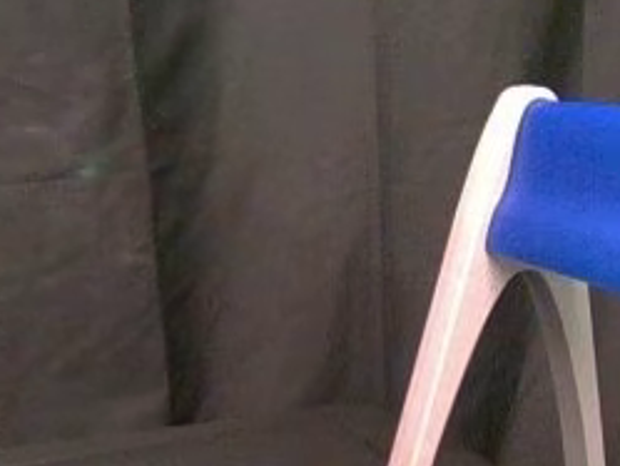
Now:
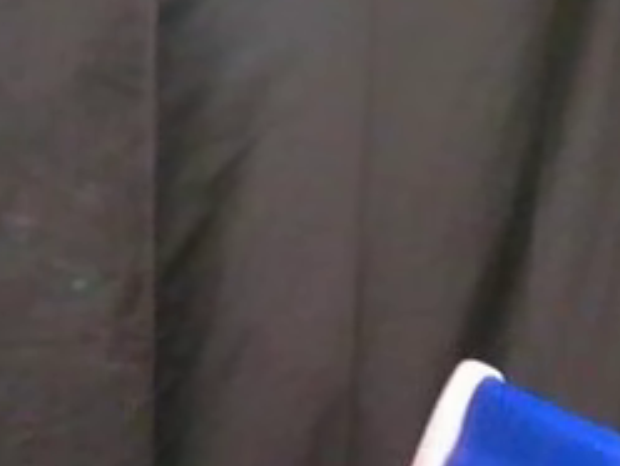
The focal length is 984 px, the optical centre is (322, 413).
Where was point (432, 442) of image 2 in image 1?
[472, 196]
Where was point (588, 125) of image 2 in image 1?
out of view
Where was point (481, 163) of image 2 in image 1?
out of view
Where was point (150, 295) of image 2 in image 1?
[137, 114]
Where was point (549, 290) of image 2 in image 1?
[606, 85]
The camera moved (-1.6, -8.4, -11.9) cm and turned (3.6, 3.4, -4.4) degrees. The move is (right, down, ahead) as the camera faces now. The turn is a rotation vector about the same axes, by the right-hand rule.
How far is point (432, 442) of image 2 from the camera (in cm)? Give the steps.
Match in image 1: (472, 196)
Lens distortion: small
Corrected for the turn = (472, 196) rotated by (-3.6, -3.4, 4.4) degrees = (425, 271)
Parallax in y = 271 - 442 = -171 px
Pixels from centre = 271 - 413 = -142 px
Depth = (focal length * move down - pixels from centre * move ahead) / parallax = (984 * (-8.4) - (-142) * (-11.9)) / (-171) = (-8265.6 - 1689.8) / (-171) = -9955.4 / (-171) = 58.2 cm
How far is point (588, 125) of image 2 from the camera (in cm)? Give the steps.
Match in image 1: out of view, so can't triangulate
Estimated depth: about 90.8 cm
